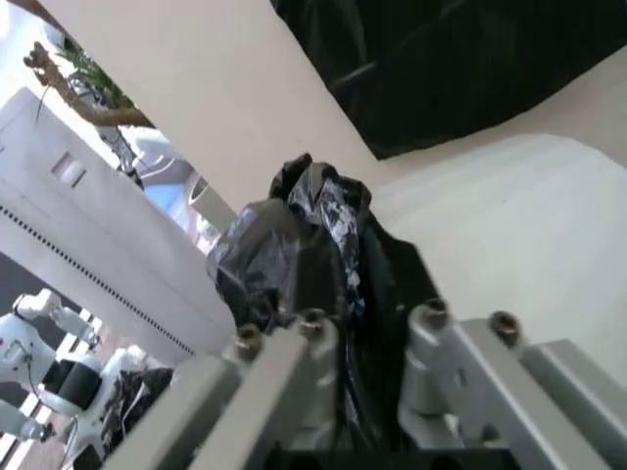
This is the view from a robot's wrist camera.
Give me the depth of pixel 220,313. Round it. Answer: 139 cm
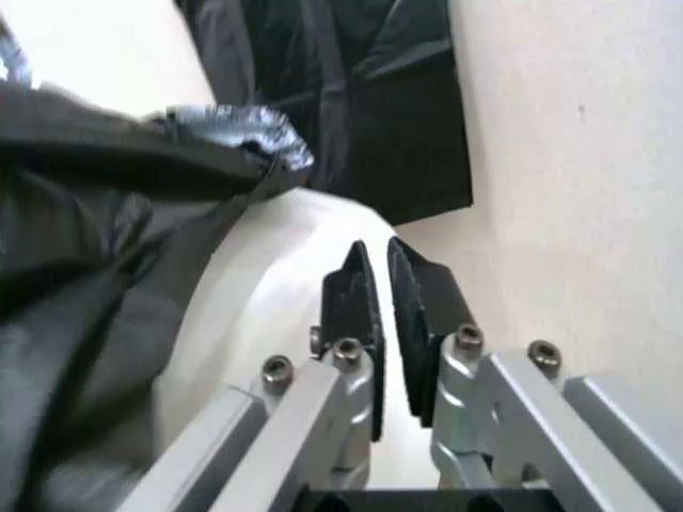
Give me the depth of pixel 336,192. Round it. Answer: 39 cm
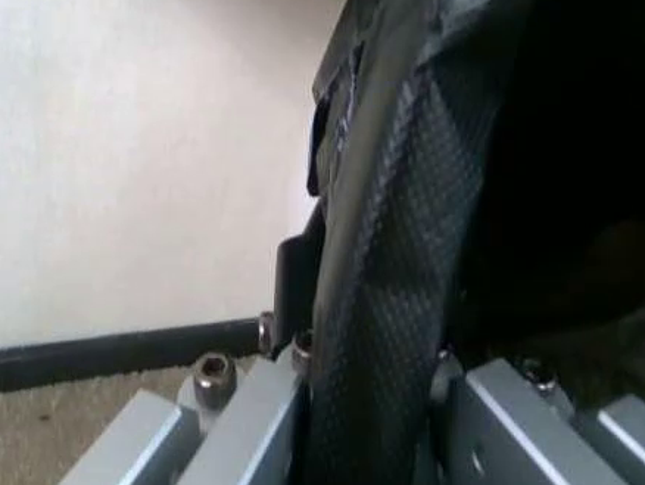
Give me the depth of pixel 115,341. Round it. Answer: 54 cm
